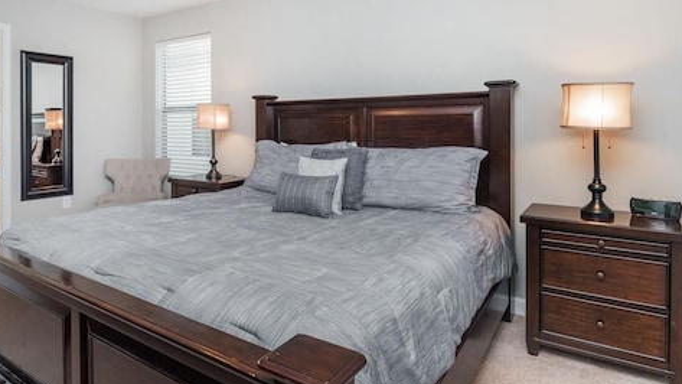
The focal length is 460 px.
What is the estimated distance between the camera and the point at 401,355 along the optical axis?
1.33 meters

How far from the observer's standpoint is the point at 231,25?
14.2 feet

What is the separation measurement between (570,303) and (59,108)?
15.2 feet

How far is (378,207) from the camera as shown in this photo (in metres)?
2.87

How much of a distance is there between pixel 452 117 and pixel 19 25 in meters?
3.97

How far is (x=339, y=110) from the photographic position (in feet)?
11.8

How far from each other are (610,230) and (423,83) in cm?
158

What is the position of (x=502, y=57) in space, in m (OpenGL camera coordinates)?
(1.07, 0.91, -3.18)

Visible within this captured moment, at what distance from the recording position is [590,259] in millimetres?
2519

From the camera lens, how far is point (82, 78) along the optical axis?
455cm

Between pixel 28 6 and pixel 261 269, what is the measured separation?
417 cm

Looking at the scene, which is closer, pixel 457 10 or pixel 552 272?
pixel 552 272

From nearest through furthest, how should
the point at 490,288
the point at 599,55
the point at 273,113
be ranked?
the point at 490,288 → the point at 599,55 → the point at 273,113

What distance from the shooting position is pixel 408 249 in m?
1.89

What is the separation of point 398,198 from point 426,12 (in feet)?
4.85

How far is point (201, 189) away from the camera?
395 centimetres

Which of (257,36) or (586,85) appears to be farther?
(257,36)

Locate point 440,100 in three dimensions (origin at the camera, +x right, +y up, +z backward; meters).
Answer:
(0.67, 0.63, -3.23)

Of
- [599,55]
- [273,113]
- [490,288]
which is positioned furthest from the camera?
[273,113]

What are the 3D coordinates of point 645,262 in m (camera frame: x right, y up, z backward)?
(1.45, -0.33, -2.41)

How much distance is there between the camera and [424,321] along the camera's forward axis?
1520mm

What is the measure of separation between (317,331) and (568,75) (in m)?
2.57
